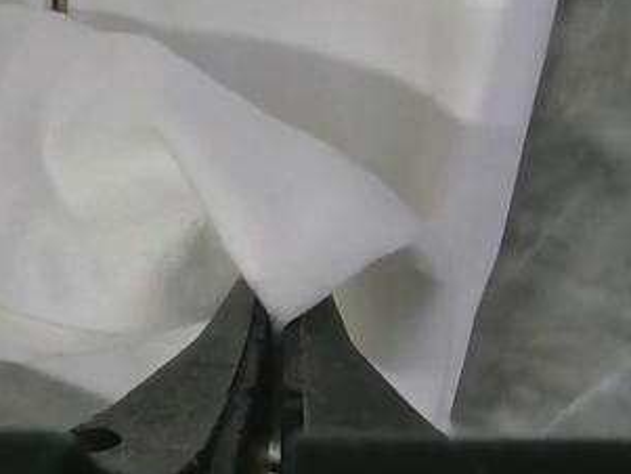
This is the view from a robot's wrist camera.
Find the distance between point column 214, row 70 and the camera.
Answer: Approximately 217 millimeters
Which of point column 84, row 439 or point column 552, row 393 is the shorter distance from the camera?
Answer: Point column 84, row 439
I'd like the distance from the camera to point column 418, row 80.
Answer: Approximately 202 millimeters
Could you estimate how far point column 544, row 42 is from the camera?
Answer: Approximately 189 millimeters
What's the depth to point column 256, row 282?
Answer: Approximately 128 millimeters
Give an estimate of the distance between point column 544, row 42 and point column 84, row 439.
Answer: Approximately 149 millimeters
